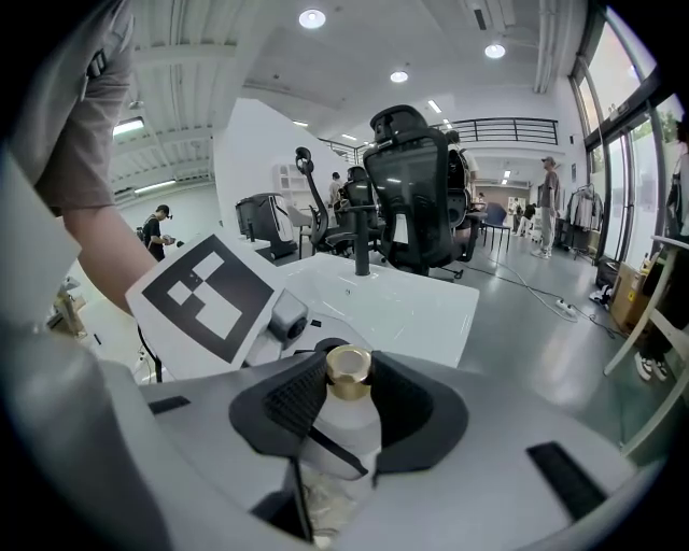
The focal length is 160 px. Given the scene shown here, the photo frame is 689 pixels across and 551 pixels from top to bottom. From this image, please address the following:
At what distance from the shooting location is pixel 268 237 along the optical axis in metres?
2.376

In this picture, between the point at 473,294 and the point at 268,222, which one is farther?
the point at 268,222

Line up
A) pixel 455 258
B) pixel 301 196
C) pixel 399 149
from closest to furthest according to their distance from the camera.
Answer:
pixel 399 149, pixel 455 258, pixel 301 196

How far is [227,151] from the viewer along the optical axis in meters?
2.024

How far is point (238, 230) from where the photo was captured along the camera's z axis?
2.512 m

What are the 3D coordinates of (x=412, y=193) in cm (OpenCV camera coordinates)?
(31.5, -39.6, 72.1)

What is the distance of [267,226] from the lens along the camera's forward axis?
2.319 meters

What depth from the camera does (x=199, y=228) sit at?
3.712 metres

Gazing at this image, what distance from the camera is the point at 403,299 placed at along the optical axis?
352mm

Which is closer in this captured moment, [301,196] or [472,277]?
[472,277]

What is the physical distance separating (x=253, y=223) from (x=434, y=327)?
265.1cm

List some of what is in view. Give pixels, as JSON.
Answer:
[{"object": "gold cap", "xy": [348, 370]}]

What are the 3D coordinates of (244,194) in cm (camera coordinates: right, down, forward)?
(-191.7, -148.0, 255.4)

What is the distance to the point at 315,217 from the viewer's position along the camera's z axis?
53.75 inches

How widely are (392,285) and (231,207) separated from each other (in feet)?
10.183

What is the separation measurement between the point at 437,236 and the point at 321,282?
0.621m

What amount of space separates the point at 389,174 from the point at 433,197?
0.258 metres

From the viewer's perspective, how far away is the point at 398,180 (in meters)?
0.731
